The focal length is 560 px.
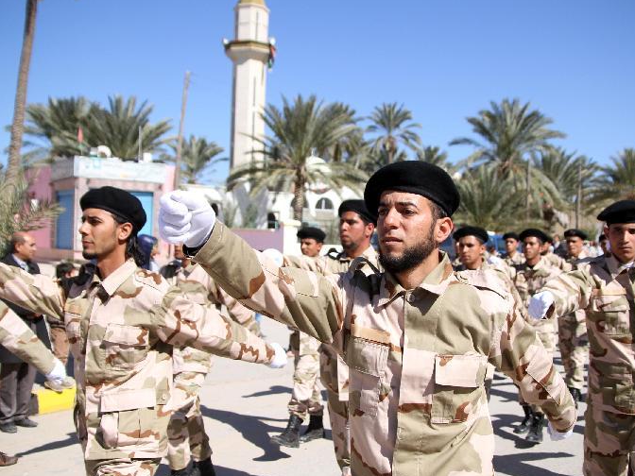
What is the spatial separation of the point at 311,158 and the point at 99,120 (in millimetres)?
10432

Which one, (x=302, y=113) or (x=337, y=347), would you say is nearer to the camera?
(x=337, y=347)

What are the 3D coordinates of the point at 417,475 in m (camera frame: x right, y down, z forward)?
(0.38, 0.90, 2.09)

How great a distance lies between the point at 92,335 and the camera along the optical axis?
118 inches

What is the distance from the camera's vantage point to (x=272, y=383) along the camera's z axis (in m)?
8.28

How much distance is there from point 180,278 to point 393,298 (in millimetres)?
3516

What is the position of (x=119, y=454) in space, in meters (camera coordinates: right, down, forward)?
(-1.02, 1.12, 2.88)

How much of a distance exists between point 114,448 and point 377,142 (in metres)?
32.3

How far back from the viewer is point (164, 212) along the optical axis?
1765mm

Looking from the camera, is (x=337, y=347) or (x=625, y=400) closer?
(x=337, y=347)

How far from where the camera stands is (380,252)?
7.13ft

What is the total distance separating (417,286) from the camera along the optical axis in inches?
86.8

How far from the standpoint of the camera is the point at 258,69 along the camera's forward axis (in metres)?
35.2

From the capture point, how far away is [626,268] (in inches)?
150

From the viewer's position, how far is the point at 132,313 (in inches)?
120

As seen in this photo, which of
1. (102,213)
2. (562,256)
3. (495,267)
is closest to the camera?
(102,213)

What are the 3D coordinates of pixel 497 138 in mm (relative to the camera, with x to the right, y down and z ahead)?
(9670, -5349, 29630)

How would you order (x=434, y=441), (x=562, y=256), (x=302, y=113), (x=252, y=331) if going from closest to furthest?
(x=434, y=441) → (x=252, y=331) → (x=562, y=256) → (x=302, y=113)

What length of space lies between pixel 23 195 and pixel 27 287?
758 cm

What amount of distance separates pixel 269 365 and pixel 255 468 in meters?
2.01

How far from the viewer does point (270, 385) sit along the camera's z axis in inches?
321

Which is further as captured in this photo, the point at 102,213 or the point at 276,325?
the point at 276,325

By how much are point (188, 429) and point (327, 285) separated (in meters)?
3.14
